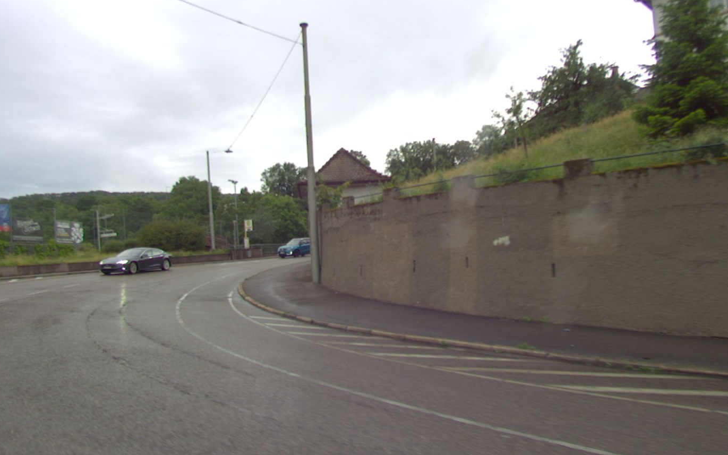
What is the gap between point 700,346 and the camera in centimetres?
893

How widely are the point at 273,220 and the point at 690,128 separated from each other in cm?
6779

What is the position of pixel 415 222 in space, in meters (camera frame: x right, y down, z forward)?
(1.41, -0.14, 14.64)

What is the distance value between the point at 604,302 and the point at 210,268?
120ft

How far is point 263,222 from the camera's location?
257 ft

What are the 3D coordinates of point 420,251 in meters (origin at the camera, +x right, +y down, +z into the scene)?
(1.54, 0.65, 14.41)

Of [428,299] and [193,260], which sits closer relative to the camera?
[428,299]

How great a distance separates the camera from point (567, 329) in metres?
10.9

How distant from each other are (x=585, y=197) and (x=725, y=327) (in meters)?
3.35

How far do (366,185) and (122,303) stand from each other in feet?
37.1

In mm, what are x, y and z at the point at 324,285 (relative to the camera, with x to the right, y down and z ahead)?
(-1546, 2208, 20650)

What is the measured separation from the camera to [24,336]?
37.2ft

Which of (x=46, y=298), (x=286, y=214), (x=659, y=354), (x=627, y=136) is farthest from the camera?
(x=286, y=214)

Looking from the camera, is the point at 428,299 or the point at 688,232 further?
the point at 428,299

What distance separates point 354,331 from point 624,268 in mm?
5748

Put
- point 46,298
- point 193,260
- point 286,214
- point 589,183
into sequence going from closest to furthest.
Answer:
1. point 589,183
2. point 46,298
3. point 193,260
4. point 286,214

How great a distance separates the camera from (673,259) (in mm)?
9789

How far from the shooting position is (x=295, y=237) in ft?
253

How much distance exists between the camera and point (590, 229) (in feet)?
35.6

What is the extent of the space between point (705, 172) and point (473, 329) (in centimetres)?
522

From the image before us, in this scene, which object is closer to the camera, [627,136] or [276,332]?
[276,332]

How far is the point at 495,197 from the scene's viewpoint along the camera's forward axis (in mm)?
12533

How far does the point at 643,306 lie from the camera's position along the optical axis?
32.8 feet
